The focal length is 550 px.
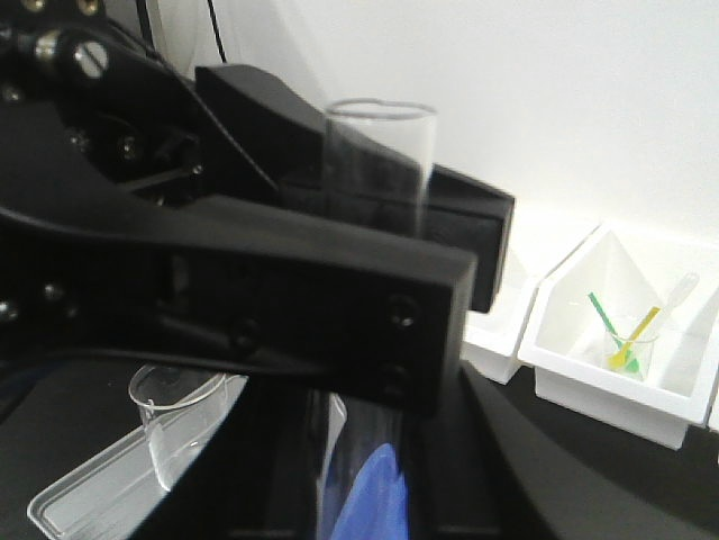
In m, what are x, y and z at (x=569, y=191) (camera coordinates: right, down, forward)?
(0.263, -0.077, 0.693)

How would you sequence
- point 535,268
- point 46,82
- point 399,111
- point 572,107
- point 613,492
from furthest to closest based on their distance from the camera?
point 535,268
point 572,107
point 46,82
point 399,111
point 613,492

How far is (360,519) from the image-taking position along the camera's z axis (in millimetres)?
110

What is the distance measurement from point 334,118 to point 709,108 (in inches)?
23.96

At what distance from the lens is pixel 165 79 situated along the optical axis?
0.138m

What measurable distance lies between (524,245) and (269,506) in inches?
28.02

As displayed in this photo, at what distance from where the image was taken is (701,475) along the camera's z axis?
0.475m

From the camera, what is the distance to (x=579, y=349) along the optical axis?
61.5 centimetres

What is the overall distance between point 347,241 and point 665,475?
0.516 meters

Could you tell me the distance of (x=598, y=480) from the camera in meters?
0.072

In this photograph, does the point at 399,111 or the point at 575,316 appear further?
the point at 575,316

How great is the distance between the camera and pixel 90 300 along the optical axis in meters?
0.079

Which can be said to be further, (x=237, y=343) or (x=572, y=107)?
(x=572, y=107)

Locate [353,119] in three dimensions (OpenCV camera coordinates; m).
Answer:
(-0.001, -0.024, 0.098)

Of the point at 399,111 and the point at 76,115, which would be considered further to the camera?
the point at 76,115

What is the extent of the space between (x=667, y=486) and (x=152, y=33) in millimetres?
919

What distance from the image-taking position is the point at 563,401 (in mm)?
544

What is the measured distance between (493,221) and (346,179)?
0.034 metres

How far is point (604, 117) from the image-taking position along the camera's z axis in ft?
2.091

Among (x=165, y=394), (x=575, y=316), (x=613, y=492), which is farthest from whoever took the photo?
(x=575, y=316)

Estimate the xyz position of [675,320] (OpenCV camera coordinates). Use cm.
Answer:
(36.6, 7.6, 64.4)

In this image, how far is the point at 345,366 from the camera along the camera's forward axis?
0.249 feet

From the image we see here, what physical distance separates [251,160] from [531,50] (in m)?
0.611
